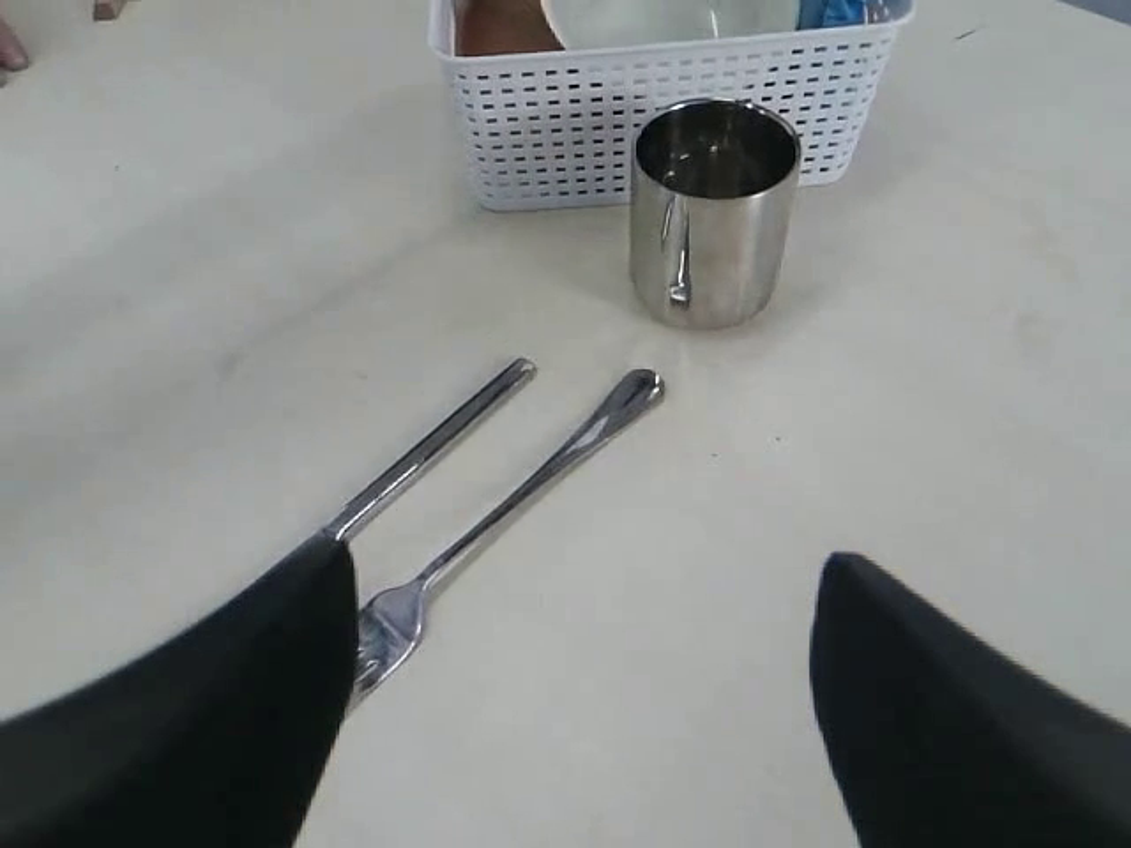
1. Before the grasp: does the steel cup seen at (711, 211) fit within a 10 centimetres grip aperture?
Yes.
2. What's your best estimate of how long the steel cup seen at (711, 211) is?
9.7 centimetres.
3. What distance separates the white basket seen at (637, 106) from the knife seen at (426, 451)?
Looks like 18.1 centimetres.
